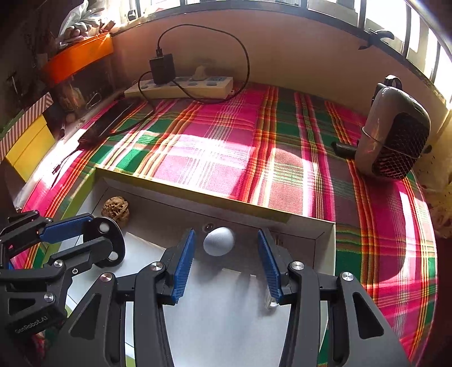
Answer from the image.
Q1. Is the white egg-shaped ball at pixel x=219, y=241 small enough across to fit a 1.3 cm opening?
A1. nope

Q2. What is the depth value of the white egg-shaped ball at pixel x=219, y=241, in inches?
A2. 4.8 in or so.

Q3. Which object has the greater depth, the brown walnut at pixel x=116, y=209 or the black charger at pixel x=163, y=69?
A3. The black charger, by depth.

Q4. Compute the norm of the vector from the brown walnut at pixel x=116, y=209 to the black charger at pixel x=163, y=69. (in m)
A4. ~0.320 m

